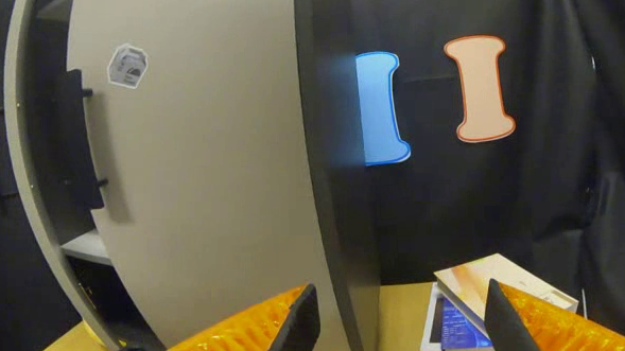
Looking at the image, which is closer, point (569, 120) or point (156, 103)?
point (156, 103)

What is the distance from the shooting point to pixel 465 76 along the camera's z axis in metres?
0.74

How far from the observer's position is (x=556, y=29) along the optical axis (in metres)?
0.64

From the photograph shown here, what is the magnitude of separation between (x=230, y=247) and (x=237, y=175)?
8.7cm

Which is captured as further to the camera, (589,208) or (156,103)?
(589,208)

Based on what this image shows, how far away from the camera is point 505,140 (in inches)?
30.17

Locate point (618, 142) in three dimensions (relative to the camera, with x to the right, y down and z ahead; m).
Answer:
(0.725, -0.077, 0.566)

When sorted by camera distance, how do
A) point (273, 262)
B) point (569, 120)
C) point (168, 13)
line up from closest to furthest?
point (168, 13)
point (273, 262)
point (569, 120)

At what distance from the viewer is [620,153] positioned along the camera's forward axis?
1.866ft

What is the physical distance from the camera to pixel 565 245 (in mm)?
754

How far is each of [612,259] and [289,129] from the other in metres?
0.90

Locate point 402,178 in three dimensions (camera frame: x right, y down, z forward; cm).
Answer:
(21.9, 1.0, 80.6)

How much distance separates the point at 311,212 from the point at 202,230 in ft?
0.38

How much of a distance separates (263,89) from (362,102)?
0.47 meters

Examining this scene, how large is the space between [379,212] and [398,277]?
0.751 feet

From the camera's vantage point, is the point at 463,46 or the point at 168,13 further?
the point at 463,46

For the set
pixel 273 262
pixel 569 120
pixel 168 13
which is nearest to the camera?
pixel 168 13

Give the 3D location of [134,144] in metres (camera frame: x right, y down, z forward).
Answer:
(-0.181, -0.029, 0.306)

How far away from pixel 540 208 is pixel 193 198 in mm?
876

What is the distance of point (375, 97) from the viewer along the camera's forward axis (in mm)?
709

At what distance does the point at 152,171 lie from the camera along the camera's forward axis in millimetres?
314

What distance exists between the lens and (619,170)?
1.941 ft

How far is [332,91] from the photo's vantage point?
1.128 feet
